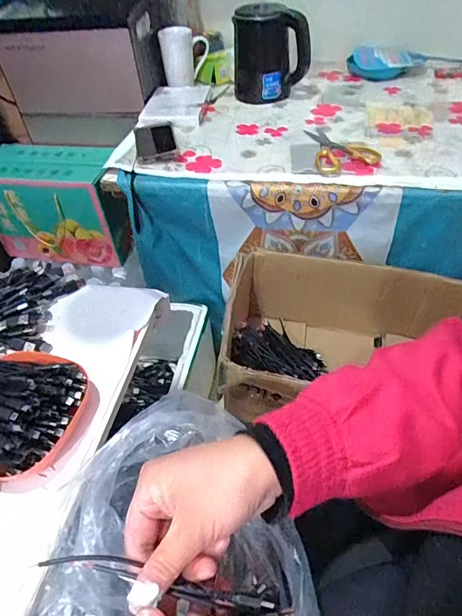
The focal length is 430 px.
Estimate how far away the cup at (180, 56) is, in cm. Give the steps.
Endpoints: (182, 26), (182, 87)
Real span ≈ 14.4 cm
Apparent span = 87 − 26 = 61 px
Distance from the camera = focal length × real span / apparent span = 430 × 14.4 / 61 = 101.5 cm
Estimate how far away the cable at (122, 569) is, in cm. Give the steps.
Endpoints: (46, 560), (277, 607)
Real span ≈ 15.1 cm
Apparent span = √((277 − 46)² + (607 − 560)²) = 236 px
Distance from the camera = focal length × real span / apparent span = 430 × 15.1 / 236 = 27.5 cm
